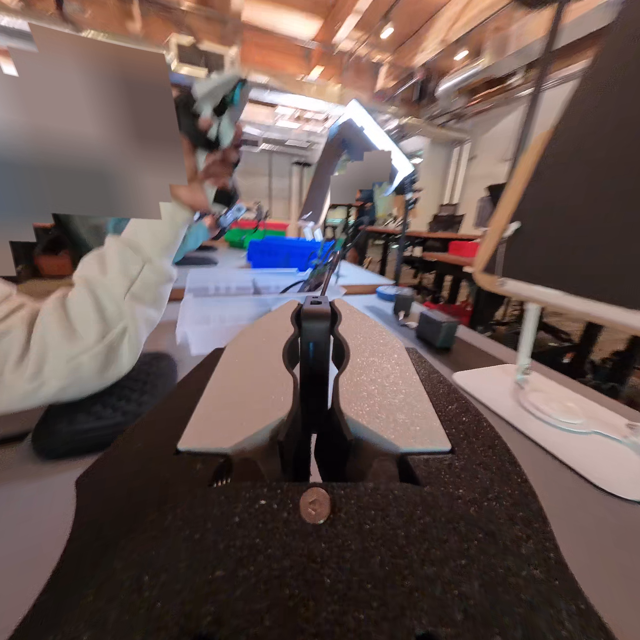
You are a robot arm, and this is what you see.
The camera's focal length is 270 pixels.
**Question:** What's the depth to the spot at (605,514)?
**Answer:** The depth is 24.2 cm.

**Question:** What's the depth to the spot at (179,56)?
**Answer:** The depth is 341.1 cm.

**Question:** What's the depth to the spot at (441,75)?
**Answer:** The depth is 420.8 cm.

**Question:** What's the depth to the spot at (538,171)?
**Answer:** The depth is 37.7 cm.

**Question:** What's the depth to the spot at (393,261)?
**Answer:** The depth is 459.0 cm.

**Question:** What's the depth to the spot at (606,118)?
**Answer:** The depth is 31.9 cm.

